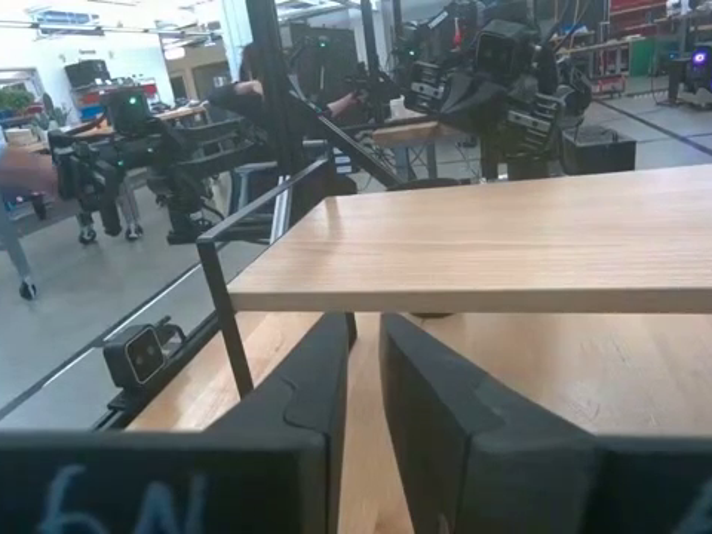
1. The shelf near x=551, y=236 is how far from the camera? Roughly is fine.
11 inches
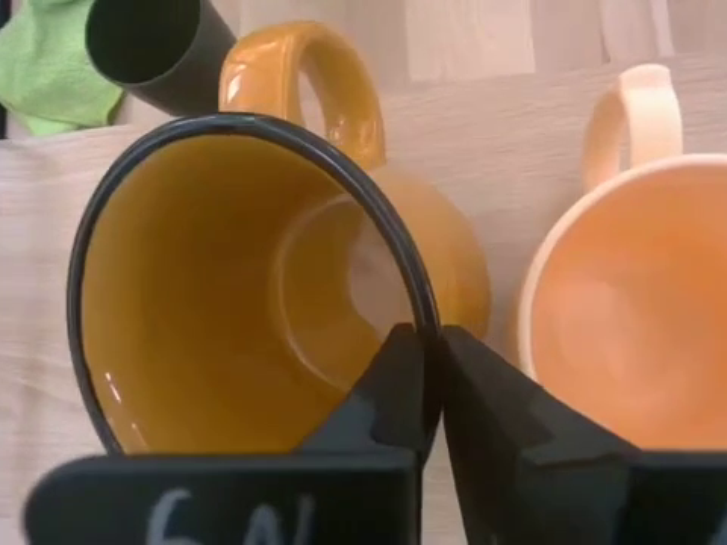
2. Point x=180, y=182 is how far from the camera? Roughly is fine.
5 inches
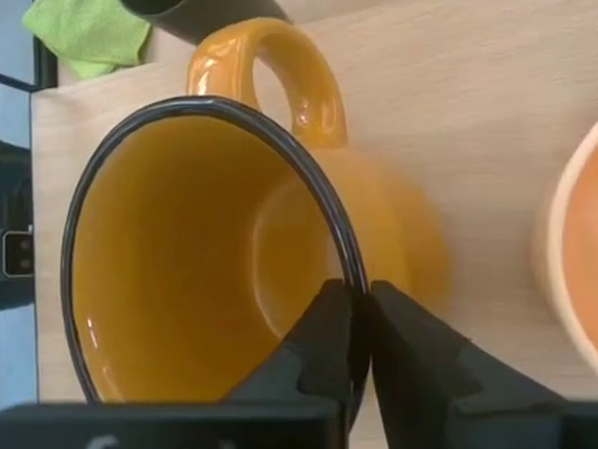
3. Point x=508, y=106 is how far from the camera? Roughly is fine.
8 inches
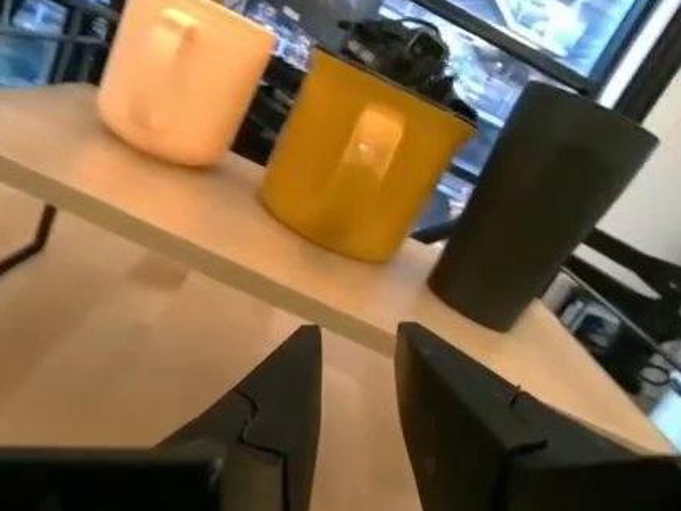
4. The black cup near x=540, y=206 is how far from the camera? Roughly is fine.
11 inches
